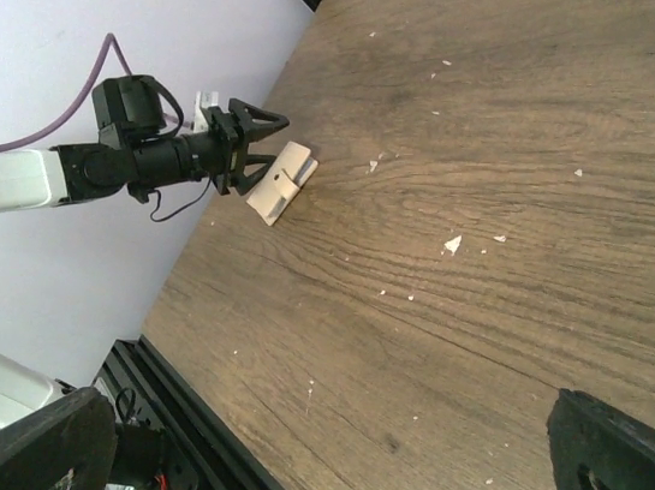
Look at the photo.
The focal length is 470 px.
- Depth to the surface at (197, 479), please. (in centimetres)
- 48cm
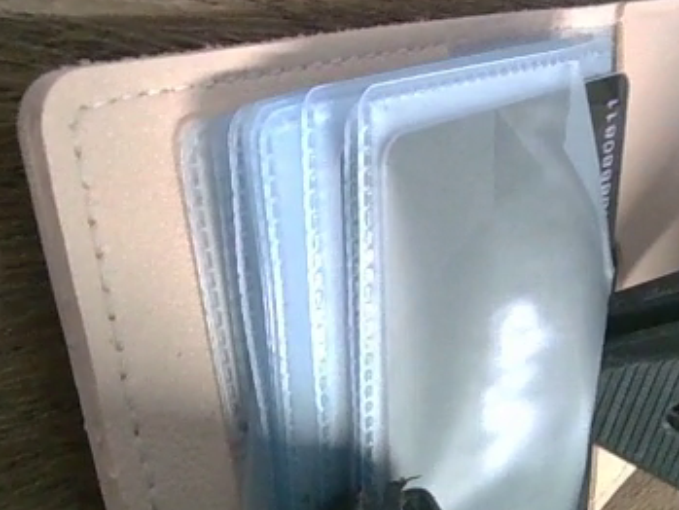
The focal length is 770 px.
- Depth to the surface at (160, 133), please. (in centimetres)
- 7cm
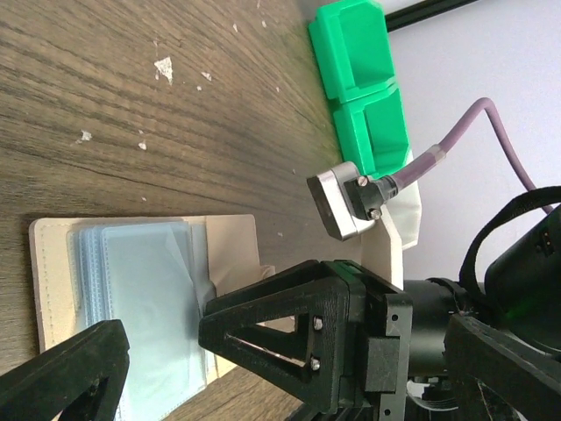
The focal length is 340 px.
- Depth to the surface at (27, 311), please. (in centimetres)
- 13cm
